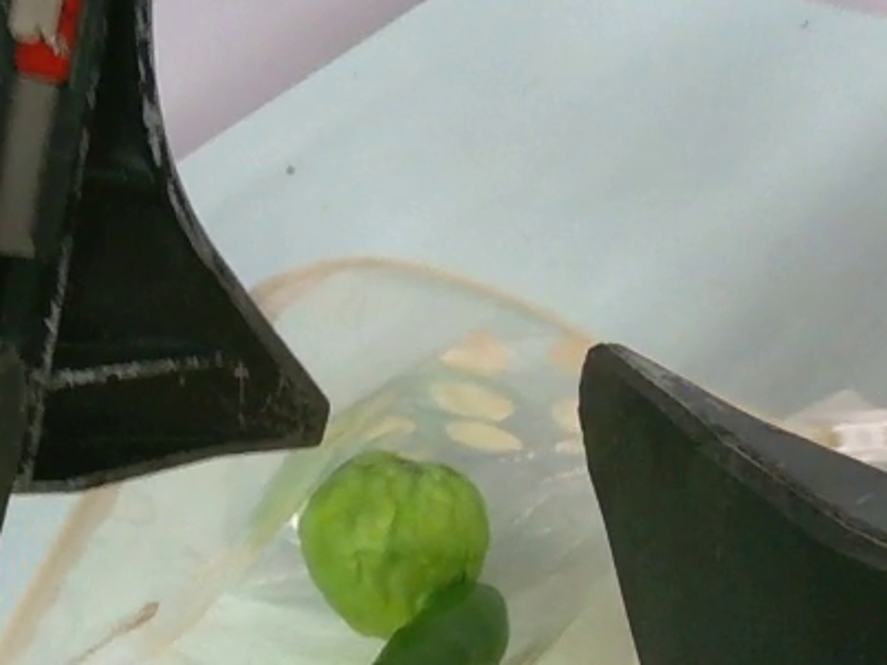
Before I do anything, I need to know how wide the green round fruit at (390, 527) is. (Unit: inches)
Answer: 2.8 inches
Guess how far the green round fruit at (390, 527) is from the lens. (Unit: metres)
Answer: 0.352 metres
